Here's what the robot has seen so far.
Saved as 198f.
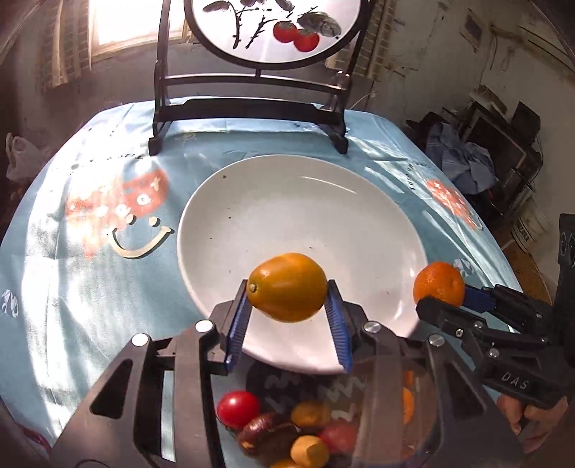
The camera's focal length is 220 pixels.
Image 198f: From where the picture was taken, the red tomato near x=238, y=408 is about 4.1 inches away.
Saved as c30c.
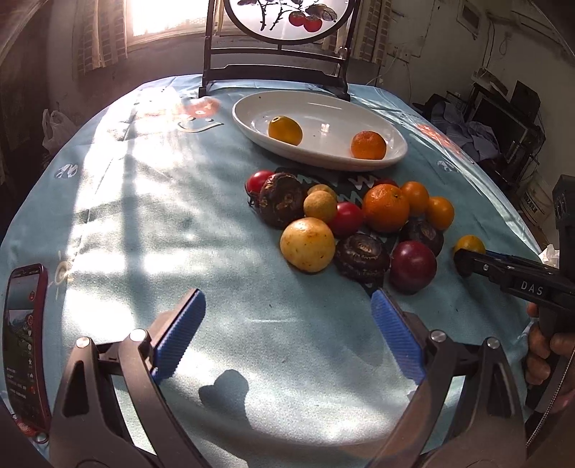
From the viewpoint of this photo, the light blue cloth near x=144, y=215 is 6.6 inches away.
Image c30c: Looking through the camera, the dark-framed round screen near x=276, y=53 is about 16.0 inches away.
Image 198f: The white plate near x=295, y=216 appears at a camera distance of 9.9 inches.
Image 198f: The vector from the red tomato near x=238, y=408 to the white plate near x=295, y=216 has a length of 7.9 inches.
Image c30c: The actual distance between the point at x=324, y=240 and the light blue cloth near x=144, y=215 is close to 6.1 inches.
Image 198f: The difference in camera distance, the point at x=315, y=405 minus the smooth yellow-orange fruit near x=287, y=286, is 0.8 inches.
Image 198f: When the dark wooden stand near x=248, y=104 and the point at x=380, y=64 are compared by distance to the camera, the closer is the dark wooden stand near x=248, y=104.
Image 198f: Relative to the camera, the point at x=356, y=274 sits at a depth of 8.5 inches.
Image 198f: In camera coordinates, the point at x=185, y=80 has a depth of 11.0 inches.
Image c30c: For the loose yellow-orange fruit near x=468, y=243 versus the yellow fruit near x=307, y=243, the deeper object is the loose yellow-orange fruit.
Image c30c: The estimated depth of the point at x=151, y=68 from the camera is 29.2 inches.
